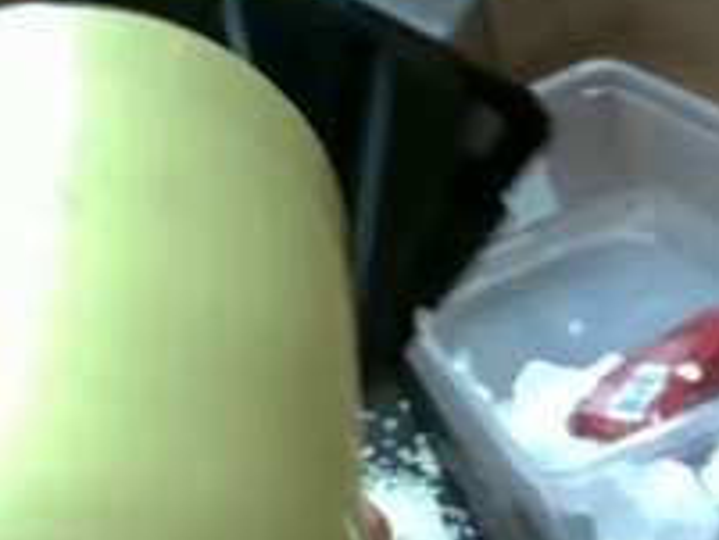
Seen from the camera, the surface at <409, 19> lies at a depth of 21.4 centimeters.
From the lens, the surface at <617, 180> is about 74.0 centimeters away.
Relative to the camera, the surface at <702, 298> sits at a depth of 65.9 centimeters.
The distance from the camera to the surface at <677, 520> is 49.9 centimeters.
